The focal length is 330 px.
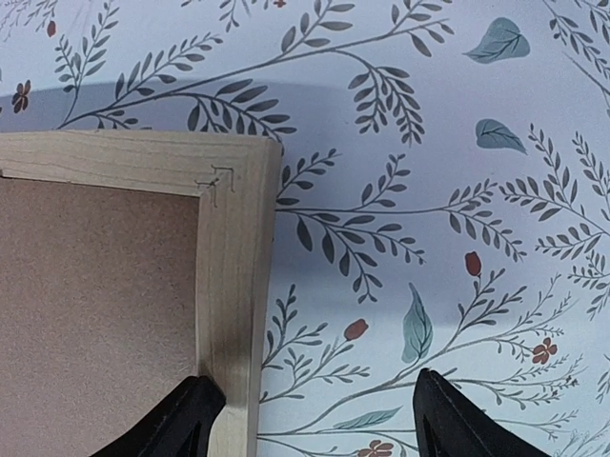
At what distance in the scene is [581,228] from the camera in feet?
0.34

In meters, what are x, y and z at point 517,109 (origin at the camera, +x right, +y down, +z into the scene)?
(0.080, -0.045, 0.100)

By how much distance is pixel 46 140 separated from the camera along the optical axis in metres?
0.09

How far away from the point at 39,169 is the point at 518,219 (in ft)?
0.58

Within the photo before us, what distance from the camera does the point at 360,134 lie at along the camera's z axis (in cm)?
10.5

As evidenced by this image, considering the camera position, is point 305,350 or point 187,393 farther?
point 305,350

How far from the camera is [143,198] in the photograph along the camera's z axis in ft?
0.31

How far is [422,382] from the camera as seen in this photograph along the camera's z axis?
0.09 meters

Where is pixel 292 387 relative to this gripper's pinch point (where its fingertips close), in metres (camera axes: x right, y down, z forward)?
(-0.007, 0.012, 0.027)

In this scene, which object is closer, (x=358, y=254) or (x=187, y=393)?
(x=187, y=393)

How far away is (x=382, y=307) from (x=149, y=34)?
139mm

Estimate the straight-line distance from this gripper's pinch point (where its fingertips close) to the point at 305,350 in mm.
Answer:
25

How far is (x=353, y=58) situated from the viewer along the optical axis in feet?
0.33

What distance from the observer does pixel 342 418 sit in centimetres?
12.2

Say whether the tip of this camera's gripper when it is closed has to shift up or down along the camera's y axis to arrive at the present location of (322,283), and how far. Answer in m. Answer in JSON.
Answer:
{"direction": "up", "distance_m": 0.033}

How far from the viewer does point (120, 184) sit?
0.09 meters

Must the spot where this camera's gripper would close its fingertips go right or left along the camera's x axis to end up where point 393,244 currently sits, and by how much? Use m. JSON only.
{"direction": "right", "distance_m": 0.028}

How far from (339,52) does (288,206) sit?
0.06 metres

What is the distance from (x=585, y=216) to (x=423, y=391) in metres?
0.10

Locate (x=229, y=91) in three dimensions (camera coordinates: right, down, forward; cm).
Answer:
(-2.7, -4.7, 10.5)

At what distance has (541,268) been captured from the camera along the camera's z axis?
0.11 meters

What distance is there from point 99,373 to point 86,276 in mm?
44

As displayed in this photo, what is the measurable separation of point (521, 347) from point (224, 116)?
0.501 feet

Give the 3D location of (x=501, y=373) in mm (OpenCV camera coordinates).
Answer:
(86, 65, 116)
